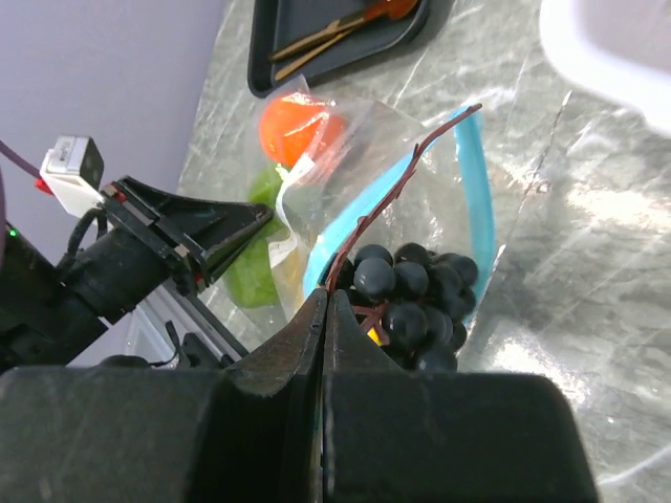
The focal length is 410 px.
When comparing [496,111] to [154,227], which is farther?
[154,227]

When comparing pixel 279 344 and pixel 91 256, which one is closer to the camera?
pixel 279 344

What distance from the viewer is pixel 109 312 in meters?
0.296

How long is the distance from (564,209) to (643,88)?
11.8 centimetres

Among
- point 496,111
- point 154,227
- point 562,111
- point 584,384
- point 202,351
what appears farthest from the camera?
point 202,351

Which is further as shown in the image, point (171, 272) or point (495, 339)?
point (171, 272)

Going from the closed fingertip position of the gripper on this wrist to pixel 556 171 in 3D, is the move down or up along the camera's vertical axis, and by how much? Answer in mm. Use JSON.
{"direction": "up", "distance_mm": 66}

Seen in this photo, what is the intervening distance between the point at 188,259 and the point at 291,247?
0.081m

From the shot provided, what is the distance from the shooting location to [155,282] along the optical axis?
12.48 inches

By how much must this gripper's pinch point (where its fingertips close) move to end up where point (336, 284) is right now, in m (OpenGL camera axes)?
(0.002, 0.005, -0.015)

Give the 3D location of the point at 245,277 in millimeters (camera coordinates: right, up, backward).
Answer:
(-86, -25, -363)

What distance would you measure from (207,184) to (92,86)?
19.3cm

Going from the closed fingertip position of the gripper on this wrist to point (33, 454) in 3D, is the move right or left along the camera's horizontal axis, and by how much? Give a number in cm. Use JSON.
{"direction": "left", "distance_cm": 1.8}

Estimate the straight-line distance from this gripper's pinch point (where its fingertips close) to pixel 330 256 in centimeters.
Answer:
3.1

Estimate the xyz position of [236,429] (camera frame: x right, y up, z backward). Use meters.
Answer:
(-0.011, -0.018, -0.041)

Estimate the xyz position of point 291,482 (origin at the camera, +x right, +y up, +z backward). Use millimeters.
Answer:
(-9, -40, -69)

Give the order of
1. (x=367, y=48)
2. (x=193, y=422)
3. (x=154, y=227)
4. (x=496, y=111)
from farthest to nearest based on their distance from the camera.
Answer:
(x=367, y=48)
(x=154, y=227)
(x=496, y=111)
(x=193, y=422)

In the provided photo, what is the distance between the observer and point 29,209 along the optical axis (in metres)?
0.534

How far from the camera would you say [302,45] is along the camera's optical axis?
0.426 meters

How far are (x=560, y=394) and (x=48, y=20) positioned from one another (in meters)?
0.650

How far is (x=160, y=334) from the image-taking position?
0.599 meters

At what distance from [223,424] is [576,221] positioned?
0.255 m

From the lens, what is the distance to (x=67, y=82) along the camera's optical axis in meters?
0.517

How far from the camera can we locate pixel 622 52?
155 mm

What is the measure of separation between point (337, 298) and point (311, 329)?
0.104 ft

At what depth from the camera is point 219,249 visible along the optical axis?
32.4 cm

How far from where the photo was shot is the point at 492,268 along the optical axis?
0.898 ft
